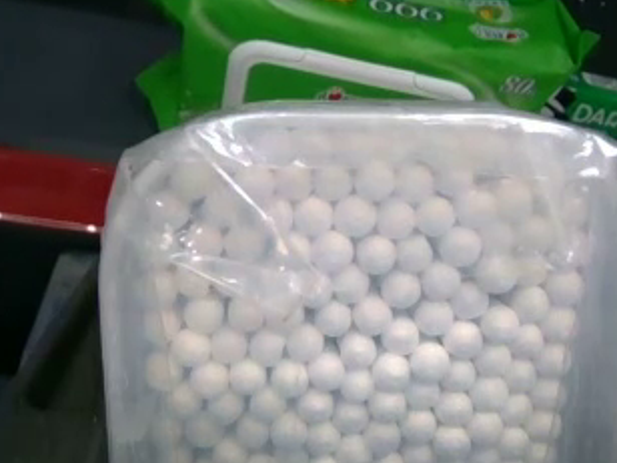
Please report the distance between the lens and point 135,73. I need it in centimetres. 40.5 centimetres
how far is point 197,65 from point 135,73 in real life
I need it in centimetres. 11.7 centimetres
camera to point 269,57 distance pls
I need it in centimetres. 29.6 centimetres
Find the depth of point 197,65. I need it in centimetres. 30.5 centimetres
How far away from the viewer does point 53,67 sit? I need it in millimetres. 391 millimetres
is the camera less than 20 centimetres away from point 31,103 no
